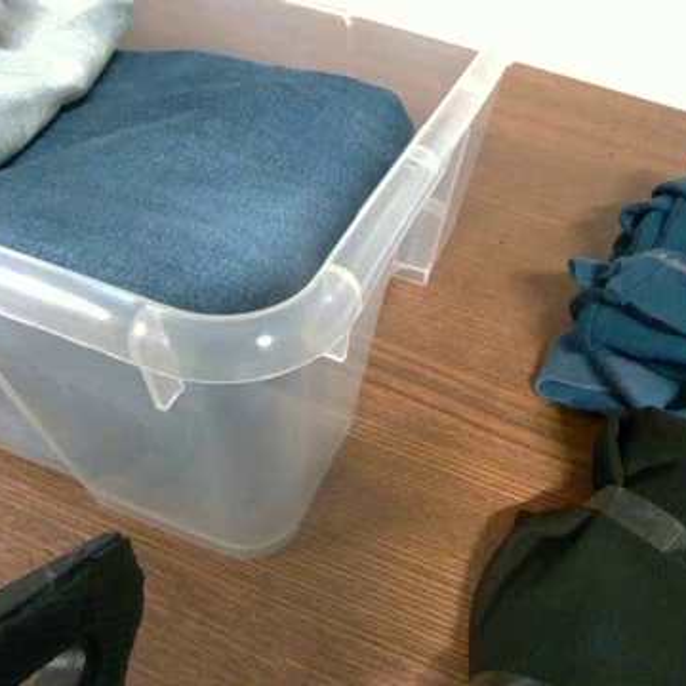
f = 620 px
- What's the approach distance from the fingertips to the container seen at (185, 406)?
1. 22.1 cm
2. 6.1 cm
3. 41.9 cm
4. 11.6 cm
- 2
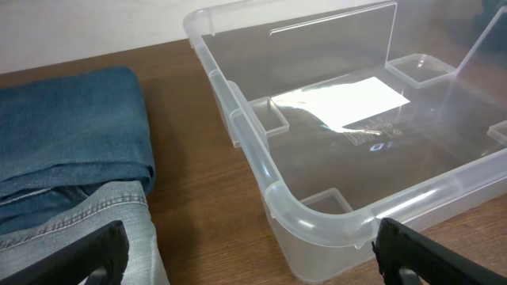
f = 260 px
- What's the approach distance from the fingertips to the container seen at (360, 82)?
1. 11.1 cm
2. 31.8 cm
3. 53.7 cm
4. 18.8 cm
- 2
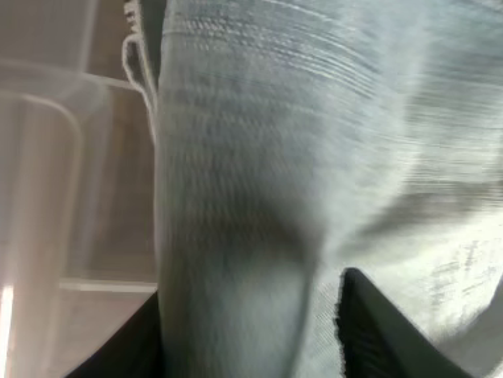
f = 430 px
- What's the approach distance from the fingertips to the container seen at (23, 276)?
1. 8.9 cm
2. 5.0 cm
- 1
